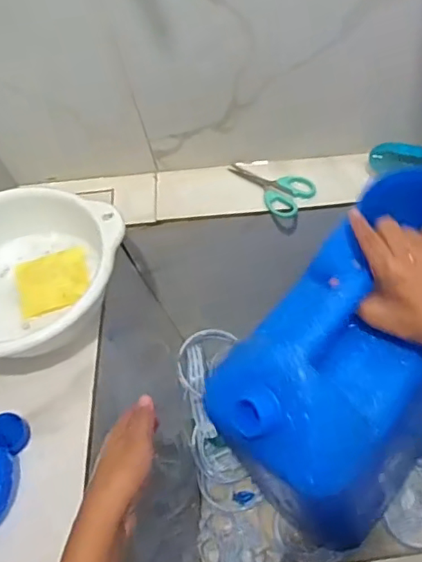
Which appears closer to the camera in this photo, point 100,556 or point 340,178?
point 100,556

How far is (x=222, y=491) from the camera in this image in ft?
2.969

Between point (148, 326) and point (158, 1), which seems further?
point (148, 326)

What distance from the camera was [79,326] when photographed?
2.075 ft

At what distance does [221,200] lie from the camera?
27.91 inches

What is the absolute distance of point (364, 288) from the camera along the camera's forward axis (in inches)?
18.07

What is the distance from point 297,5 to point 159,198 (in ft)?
0.972

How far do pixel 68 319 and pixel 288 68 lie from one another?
14.30 inches

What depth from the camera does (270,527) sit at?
0.874 meters

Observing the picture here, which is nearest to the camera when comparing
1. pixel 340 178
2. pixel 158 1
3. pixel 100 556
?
pixel 100 556

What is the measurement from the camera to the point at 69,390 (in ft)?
2.019

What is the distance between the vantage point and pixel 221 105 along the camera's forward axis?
0.655 m

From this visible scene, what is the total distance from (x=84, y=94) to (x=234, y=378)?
393 mm

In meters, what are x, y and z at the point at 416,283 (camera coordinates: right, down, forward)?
(0.169, 0.002, 0.422)

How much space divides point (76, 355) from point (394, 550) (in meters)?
0.585

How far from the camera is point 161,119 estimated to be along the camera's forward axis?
0.677 meters

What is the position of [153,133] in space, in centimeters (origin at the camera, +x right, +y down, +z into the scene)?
(-6.8, -18.7, 69.5)

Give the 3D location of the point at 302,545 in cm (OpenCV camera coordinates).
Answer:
(14.5, 40.8, 83.2)

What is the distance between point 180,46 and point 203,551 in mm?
728

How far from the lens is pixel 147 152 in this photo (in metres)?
0.723

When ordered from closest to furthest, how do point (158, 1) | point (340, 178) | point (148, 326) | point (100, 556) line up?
point (100, 556) → point (158, 1) → point (340, 178) → point (148, 326)

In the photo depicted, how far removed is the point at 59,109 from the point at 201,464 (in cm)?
58.6
